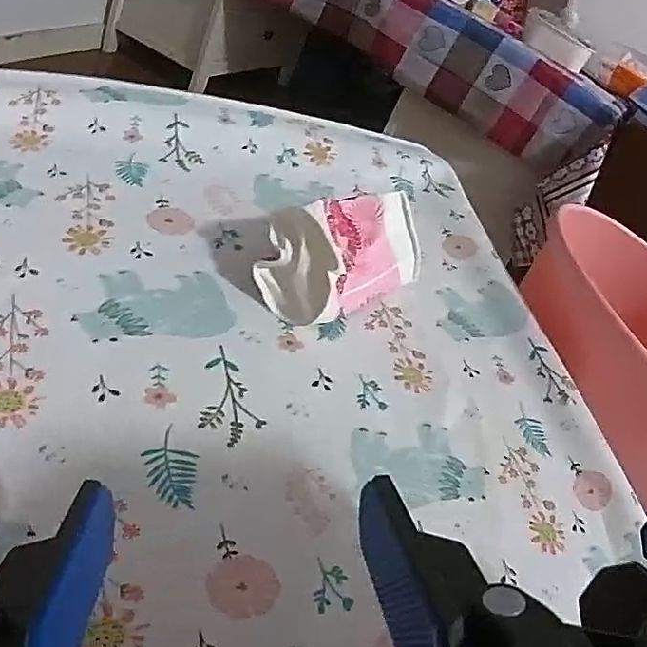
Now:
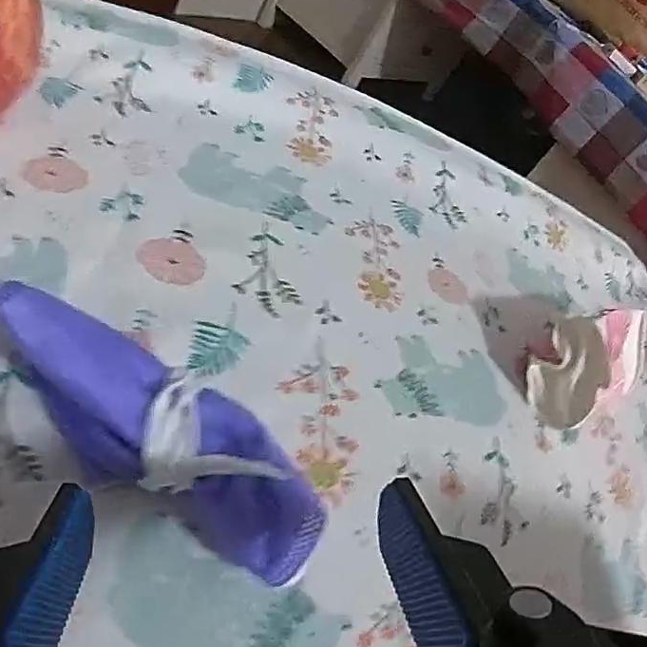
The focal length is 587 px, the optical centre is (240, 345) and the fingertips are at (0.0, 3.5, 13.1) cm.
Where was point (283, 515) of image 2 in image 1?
out of view
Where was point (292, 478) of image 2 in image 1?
out of view
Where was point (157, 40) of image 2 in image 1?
out of view
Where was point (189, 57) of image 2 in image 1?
out of view
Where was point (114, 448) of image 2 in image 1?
out of view
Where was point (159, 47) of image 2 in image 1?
out of view
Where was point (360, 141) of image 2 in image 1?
[84, 118]
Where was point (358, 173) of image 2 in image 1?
[80, 146]
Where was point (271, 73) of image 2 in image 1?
out of view
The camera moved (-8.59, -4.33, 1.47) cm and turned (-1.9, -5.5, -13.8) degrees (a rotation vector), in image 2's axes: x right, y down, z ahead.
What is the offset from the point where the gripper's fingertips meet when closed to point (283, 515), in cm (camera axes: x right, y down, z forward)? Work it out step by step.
Match in image 1: out of view, so can't triangulate
Depth ≈ 13.3 cm
Right of the camera ≈ 1.0 cm
Down from the camera ≈ 4.0 cm
Offset = (right, down, depth) − fingertips = (1.0, 4.0, 13.3) − (0.0, 3.5, 13.1) = (1.0, 0.5, 0.2) cm
Between the fingers? yes
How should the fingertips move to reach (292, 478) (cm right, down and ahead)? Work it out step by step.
Match in image 1: out of view, so can't triangulate
Depth ≈ 14.0 cm
Right of the camera = (x − centre x) × depth / focal length = (292 − 240) × 14.0 / 587 = 1.2 cm
Down from the camera = (y − centre y) × depth / focal length = (478 − 345) × 14.0 / 587 = 3.2 cm
Offset = (right, down, depth) − fingertips = (1.2, 3.2, 14.0) − (0.0, 3.5, 13.1) = (1.2, -0.3, 0.9) cm
Between the fingers? maybe
